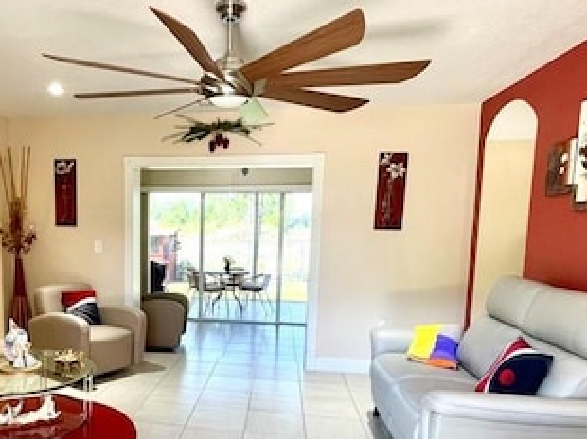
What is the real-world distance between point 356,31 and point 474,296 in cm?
341

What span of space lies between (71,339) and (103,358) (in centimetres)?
33

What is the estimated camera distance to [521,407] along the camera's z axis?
94.5 inches

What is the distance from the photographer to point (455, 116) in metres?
5.13

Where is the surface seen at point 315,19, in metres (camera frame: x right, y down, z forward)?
(0.07, -1.04, 3.01)

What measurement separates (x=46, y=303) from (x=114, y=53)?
7.87 feet

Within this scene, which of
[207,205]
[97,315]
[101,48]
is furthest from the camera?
[207,205]

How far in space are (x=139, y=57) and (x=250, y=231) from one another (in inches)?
157

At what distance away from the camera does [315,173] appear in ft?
16.7

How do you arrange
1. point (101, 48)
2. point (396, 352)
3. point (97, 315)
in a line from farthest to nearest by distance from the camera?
point (97, 315)
point (396, 352)
point (101, 48)

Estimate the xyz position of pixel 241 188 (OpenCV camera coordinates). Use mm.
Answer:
(-747, -386, 6995)

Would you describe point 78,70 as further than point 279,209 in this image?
No

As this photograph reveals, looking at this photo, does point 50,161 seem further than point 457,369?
Yes

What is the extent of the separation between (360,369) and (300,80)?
3.18 meters

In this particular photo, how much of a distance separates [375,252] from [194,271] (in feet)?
10.2

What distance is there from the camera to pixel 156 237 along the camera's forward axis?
710 centimetres

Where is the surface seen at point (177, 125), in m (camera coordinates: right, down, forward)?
(-1.17, -0.90, 5.10)

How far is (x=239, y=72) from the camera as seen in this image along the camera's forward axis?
2610mm

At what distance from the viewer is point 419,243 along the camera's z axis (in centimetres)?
511

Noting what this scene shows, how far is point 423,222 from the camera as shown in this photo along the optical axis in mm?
5110

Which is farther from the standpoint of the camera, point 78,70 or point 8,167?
point 8,167

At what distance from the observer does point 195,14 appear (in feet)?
9.32

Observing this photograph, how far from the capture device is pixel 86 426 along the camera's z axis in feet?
10.2
